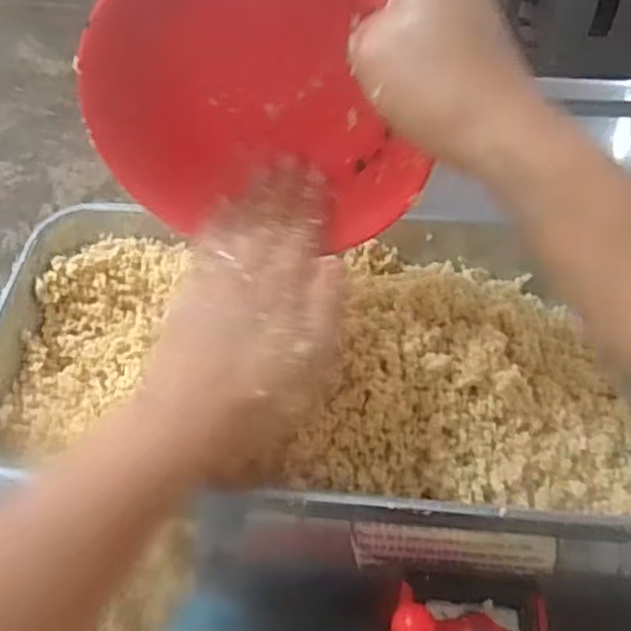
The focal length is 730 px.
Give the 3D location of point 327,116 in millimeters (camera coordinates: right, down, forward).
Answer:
(6, -106, 381)

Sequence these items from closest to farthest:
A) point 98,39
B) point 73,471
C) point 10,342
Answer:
point 73,471
point 98,39
point 10,342

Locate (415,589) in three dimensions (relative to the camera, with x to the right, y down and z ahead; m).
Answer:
(0.058, 0.160, 0.459)

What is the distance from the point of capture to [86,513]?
0.289 meters

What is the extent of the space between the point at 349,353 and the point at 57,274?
0.205 m

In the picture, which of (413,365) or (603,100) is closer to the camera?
(413,365)

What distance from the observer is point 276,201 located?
1.285 feet

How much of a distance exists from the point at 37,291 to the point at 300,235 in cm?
19.4

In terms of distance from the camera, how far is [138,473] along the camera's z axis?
1.003 ft

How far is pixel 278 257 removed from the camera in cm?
37.3

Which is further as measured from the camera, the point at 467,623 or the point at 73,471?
the point at 467,623

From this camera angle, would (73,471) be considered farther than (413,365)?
No

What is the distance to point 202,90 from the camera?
373 millimetres

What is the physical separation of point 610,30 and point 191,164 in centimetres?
196.0

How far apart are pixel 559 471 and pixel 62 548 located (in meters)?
0.275

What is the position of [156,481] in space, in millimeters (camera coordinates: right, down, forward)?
(-67, 68, 308)

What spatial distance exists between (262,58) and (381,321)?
161 mm

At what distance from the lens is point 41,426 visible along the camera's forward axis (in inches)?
16.36

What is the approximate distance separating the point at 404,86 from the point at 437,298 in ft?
0.586

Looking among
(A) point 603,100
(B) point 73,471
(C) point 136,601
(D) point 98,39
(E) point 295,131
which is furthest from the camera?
(A) point 603,100

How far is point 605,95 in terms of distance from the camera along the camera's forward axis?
50.01 inches

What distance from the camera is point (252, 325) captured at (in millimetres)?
344

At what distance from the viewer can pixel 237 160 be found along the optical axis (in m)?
0.400
